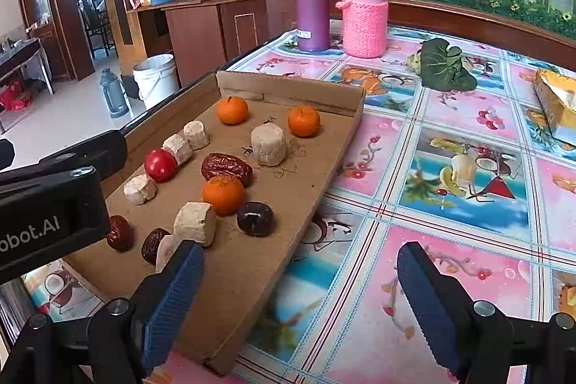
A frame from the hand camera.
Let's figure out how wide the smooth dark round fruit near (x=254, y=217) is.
2.7 cm
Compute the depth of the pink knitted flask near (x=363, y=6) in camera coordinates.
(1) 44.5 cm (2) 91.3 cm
(1) 44.5 cm
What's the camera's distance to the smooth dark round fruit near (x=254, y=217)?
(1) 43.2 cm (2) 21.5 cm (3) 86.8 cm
(2) 21.5 cm
